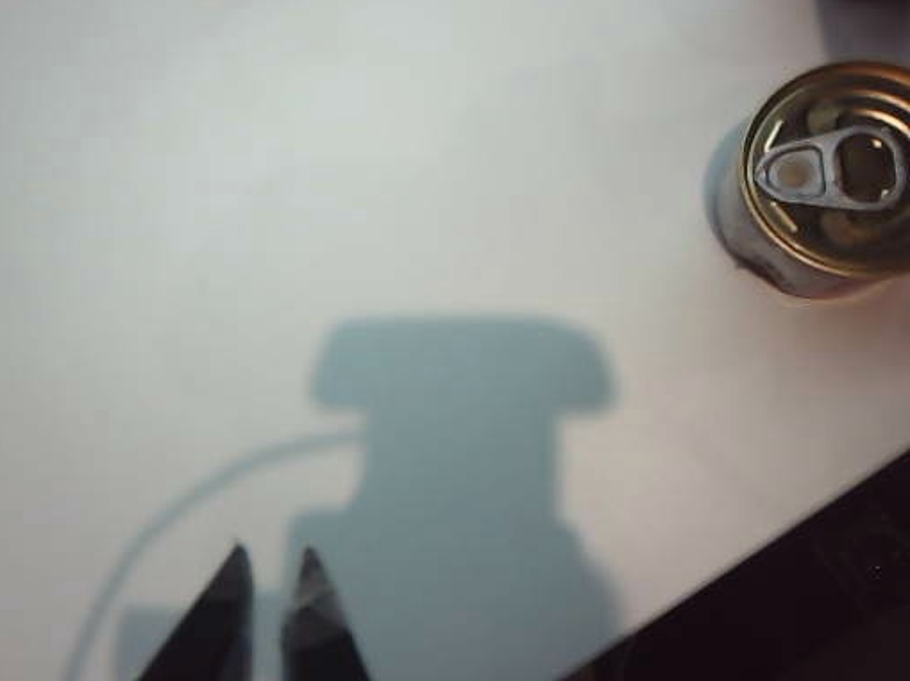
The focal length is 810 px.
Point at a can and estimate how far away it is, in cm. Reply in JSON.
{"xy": [812, 197], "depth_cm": 19.5}
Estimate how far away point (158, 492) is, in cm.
26.1
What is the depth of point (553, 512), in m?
0.230
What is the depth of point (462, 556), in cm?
23.4
